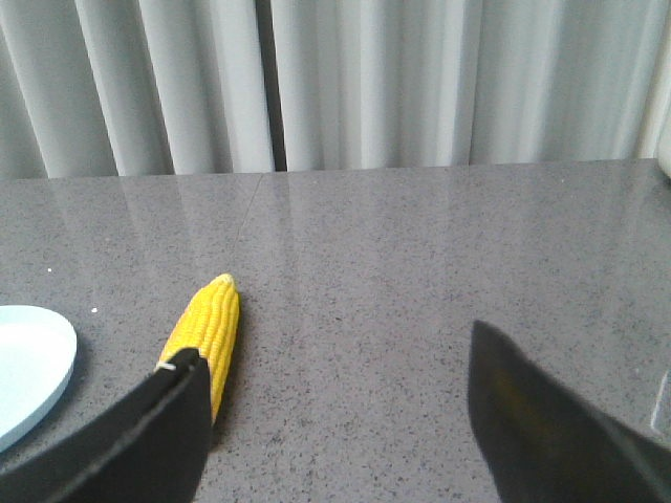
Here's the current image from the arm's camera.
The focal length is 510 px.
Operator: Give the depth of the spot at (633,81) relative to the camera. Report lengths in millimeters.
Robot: 712 mm
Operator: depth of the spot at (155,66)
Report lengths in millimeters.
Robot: 721 mm
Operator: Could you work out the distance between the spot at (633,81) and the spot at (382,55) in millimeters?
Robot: 346 mm
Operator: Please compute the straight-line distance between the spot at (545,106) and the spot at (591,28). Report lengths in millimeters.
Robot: 110 mm
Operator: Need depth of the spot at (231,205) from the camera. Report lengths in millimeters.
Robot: 681 mm
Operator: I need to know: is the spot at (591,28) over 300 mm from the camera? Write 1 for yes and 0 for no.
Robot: 1
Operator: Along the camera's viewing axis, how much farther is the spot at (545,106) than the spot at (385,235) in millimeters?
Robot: 132 mm
